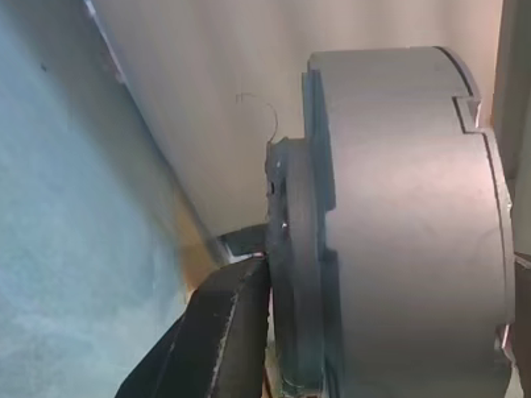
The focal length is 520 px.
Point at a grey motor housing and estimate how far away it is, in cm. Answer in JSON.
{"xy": [391, 240], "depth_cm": 8.4}
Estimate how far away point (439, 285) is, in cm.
8.4
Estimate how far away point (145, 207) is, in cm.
54.1
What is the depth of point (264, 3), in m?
0.589
